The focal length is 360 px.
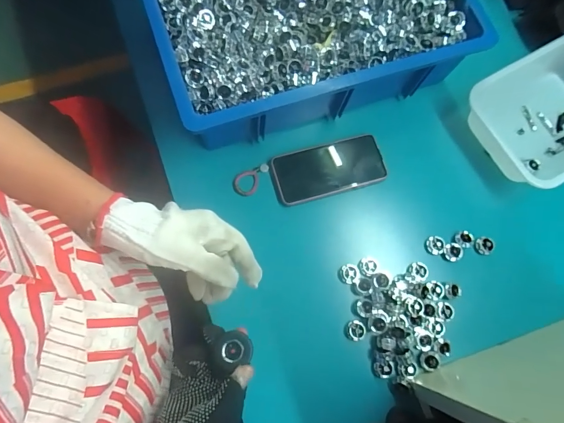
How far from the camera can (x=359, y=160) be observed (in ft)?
1.864

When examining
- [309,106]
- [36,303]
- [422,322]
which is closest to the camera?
[36,303]

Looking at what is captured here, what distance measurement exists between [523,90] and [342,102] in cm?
34.7

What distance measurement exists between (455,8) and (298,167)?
349 mm

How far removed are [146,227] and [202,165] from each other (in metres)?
0.262

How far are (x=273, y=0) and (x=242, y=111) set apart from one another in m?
0.257

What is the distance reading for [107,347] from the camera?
28.5 cm

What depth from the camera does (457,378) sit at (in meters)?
0.509

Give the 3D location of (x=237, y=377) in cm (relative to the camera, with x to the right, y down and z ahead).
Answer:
(-4.1, 15.5, 34.0)

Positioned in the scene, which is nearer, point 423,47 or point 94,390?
point 94,390

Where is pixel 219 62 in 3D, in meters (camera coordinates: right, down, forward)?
(-0.087, -0.206, 0.502)

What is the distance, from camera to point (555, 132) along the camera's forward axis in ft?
2.122

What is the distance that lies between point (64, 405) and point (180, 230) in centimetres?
15.6

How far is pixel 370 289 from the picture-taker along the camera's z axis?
1.663ft

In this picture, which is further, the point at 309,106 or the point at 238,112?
the point at 309,106

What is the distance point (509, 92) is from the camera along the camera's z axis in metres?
0.625

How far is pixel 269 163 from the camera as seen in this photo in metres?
0.556

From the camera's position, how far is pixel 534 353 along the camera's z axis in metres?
0.513

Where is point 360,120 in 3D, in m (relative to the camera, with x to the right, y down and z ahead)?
(0.133, -0.153, 0.613)

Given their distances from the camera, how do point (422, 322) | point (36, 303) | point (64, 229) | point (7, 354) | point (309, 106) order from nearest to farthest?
point (7, 354) < point (36, 303) < point (64, 229) < point (422, 322) < point (309, 106)

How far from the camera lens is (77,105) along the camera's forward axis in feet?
2.756

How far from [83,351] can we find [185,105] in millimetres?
295
